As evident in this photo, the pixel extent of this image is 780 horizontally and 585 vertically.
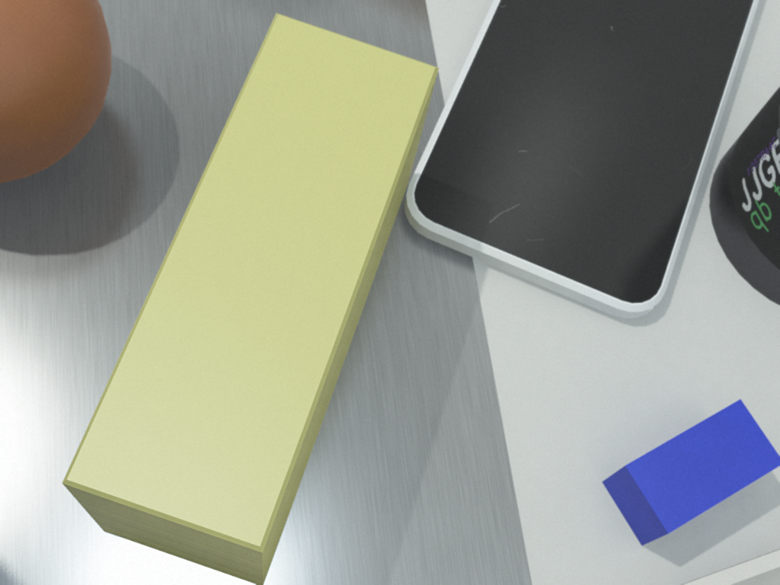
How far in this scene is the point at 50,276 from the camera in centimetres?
27.7

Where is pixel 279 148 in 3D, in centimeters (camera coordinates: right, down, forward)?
(-2.5, -3.2, 23.2)

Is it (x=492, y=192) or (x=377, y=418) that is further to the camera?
(x=492, y=192)

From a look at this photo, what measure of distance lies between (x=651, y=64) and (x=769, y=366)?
9.7 centimetres

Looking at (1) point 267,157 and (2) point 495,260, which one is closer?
(1) point 267,157

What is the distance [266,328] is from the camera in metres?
0.216

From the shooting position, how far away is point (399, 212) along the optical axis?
0.296 meters

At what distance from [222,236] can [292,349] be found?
30 mm

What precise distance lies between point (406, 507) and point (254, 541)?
0.072 metres

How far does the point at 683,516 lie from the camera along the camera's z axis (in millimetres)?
252

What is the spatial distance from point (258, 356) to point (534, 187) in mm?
114

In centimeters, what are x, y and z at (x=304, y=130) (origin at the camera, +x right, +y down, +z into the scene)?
(-1.9, -3.7, 23.5)

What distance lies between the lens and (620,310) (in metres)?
0.285

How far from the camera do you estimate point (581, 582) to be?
26.2 centimetres

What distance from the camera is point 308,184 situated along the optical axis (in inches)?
9.04

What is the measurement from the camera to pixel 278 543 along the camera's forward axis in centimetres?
25.4

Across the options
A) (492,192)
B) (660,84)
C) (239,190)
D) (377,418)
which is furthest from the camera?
(660,84)

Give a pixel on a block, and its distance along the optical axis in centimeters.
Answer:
(692, 472), 25.6 centimeters
